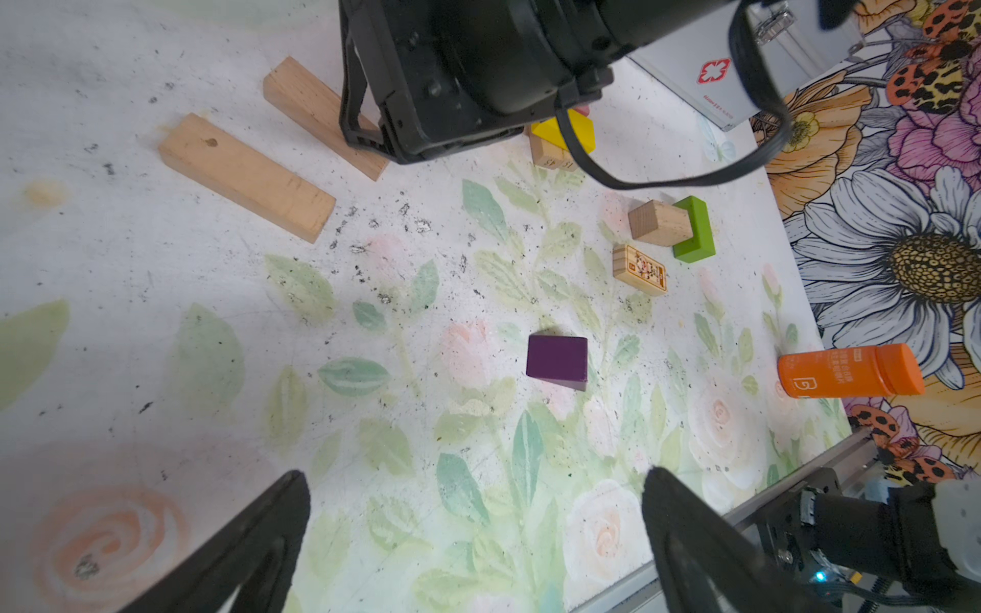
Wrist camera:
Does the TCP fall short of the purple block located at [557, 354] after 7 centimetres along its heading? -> yep
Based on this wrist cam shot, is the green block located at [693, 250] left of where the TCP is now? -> nope
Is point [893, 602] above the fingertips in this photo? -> nope
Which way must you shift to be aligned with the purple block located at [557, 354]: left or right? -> right
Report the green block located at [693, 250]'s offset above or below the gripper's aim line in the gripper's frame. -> down by 3.8 centimetres
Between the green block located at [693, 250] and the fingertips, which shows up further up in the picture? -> the green block located at [693, 250]
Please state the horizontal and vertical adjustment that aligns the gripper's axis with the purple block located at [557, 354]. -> right by 5.9 centimetres, down by 5.8 centimetres
